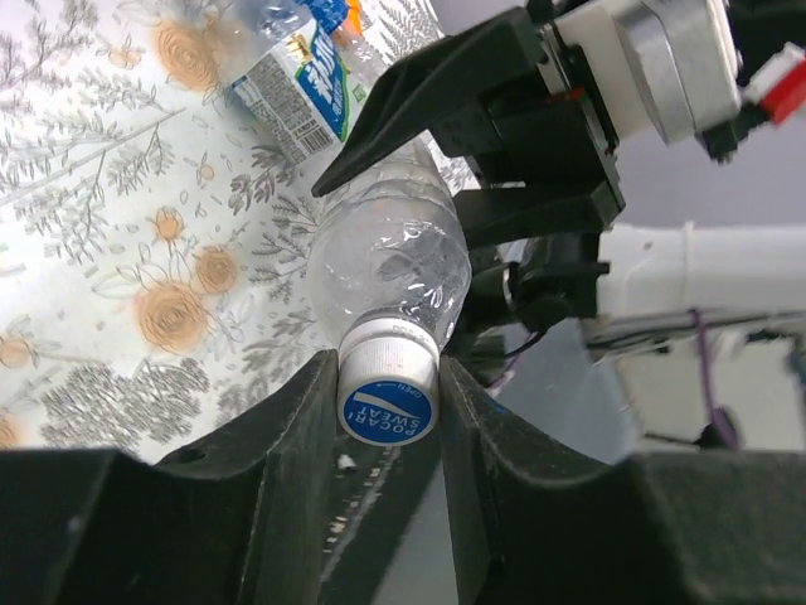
Input: Check whether the white cap @ (387, 353) sits less than 3 centimetres away from the jaw tips. Yes or no?
Output: Yes.
Input: if the hand moves 7 centimetres straight ahead, does it still fall short of the labelled bottle @ (387, 261)
Yes or no?
Output: No.
Input: side-to-side offset of the labelled bottle @ (387, 261) from fingertips
Report lengths in cm. Leave out the unit. Count left as positive.
Output: 0.1
